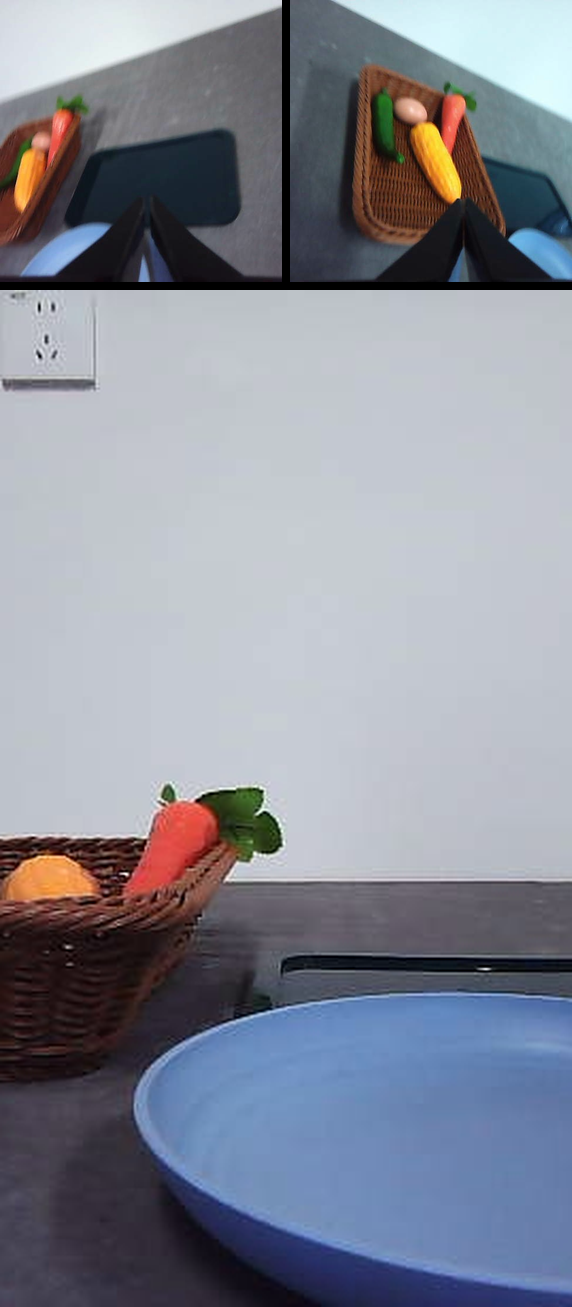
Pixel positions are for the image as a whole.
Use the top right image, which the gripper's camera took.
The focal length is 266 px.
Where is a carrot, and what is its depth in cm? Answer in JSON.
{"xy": [452, 117], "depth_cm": 45.8}
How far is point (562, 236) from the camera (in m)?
0.532
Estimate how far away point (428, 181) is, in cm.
39.7
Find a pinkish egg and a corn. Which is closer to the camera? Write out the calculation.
Pinkish egg: pixel (410, 109), depth ≈ 43.7 cm
Corn: pixel (436, 160), depth ≈ 37.9 cm
Depths: 37.9 < 43.7
Answer: corn
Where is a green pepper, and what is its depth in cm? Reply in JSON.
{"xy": [384, 124], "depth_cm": 38.7}
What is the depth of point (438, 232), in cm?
8.9
